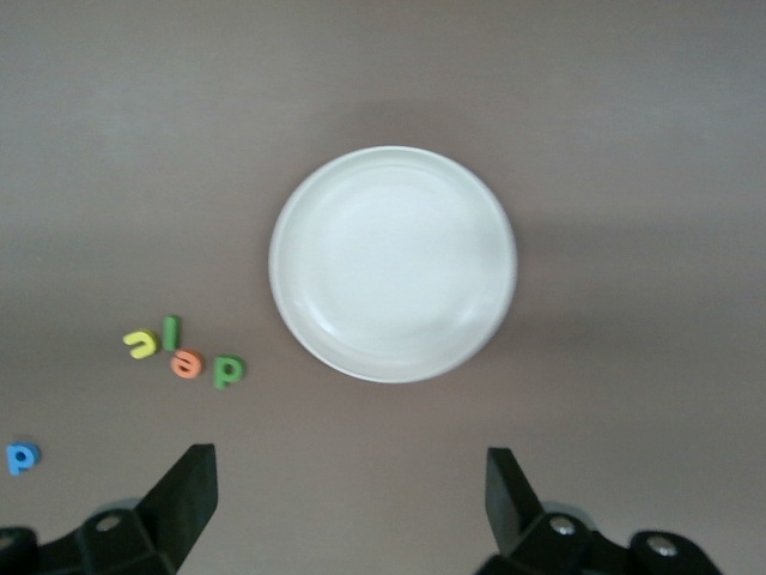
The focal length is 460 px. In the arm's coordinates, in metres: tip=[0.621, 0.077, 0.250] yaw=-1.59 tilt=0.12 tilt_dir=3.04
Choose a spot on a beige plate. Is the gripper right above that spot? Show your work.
Beige plate: pixel (394, 265)
Where the gripper would land: (373, 290)
Gap right in the picture ≈ 0.019 m
Gap up in the picture ≈ 0.022 m
Picture right, in the arm's axes = (cos(yaw), sin(yaw)) = (cos(-1.59), sin(-1.59)) = (-0.019, -1.000)
Picture up, in the arm's axes = (-sin(yaw), cos(yaw)) = (1.000, -0.019)
Move = gap right × picture right + gap up × picture up = 0.019 × (-0.019, -1.000) + 0.022 × (1.000, -0.019) = (0.022, -0.019) m
New position = tip + move = (0.621, 0.077) + (0.022, -0.019) = (0.643, 0.058) m
Distance to move = √(0.022² + (-0.019)²) = 0.029 m
Lined up (within 0.02 m)? 0.029 ≥ 0.02, so no
